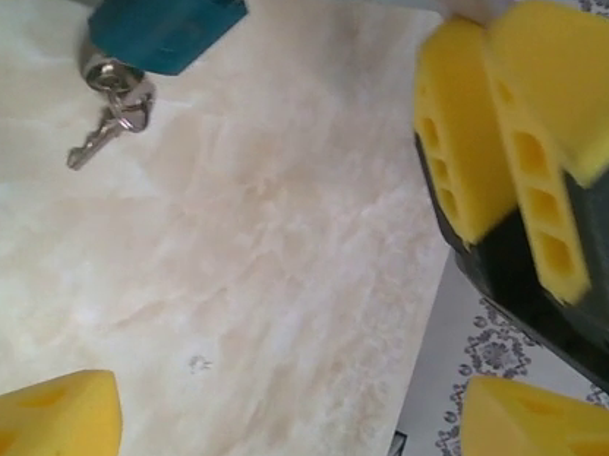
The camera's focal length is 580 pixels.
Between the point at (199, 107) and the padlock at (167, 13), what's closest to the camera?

padlock at (167, 13)

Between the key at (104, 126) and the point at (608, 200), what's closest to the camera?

point at (608, 200)

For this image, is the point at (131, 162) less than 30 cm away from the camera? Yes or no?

Yes

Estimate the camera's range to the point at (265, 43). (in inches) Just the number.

7.6

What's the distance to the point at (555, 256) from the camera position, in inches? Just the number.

4.9

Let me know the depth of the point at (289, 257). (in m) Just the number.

0.262

